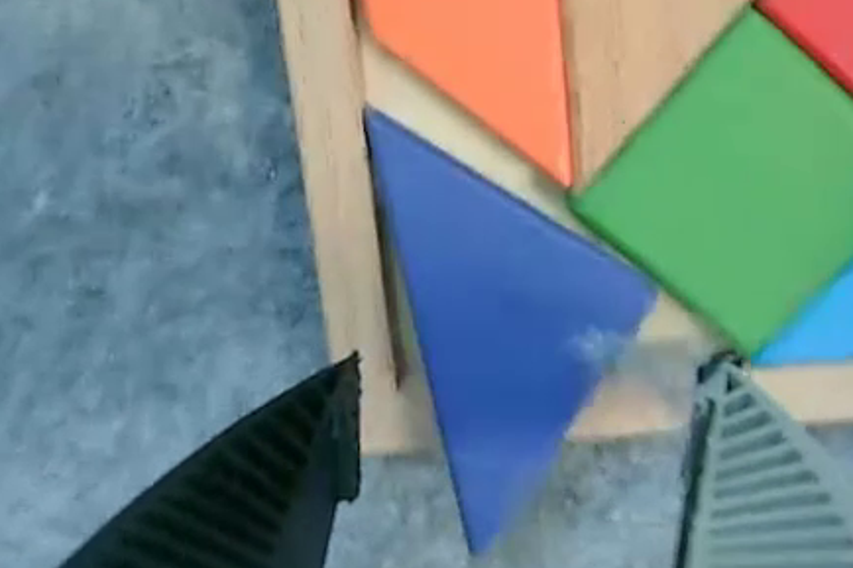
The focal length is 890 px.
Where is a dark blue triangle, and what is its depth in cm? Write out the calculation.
Location: (515, 297)
Edge pixels: (416, 333), (643, 275)
Apparent size = sqrt((643 - 416)^2 + (333 - 275)^2) = 234 px
Physical size: about 3.4 cm
Distance = focal length * physical size / apparent size = 890 * 3.4 / 234 = 12.9 cm
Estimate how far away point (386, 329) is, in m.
0.136
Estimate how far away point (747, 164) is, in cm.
12.1
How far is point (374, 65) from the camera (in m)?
0.122
